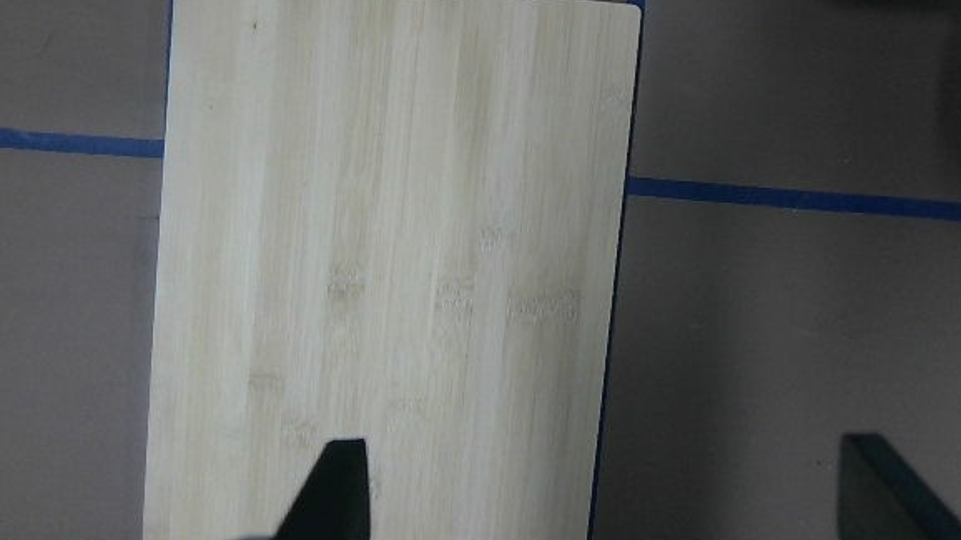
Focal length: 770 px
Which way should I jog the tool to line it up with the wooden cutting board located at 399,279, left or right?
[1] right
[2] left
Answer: [2]
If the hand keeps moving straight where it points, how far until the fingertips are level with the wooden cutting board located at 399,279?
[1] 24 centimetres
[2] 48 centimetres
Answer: [1]
